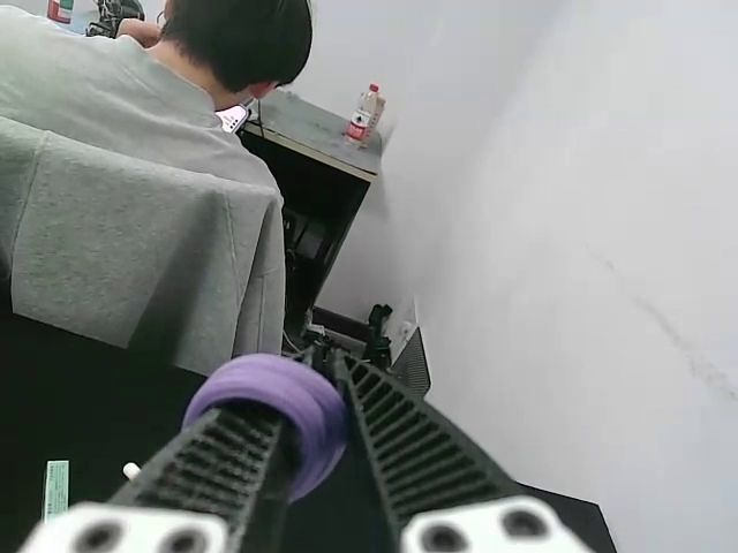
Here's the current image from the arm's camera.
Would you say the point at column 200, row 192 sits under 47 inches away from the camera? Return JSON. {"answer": true}
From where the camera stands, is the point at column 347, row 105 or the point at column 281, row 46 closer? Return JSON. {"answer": "point at column 281, row 46"}
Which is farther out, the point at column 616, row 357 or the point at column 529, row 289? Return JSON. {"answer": "point at column 529, row 289"}
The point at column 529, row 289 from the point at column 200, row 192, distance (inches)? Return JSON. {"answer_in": 27.6}
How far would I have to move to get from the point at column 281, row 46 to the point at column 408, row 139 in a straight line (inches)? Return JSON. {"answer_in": 47.3}
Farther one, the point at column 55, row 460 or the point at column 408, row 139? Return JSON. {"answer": "point at column 408, row 139"}
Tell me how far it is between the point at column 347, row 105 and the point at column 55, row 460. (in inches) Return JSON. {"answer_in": 66.0}
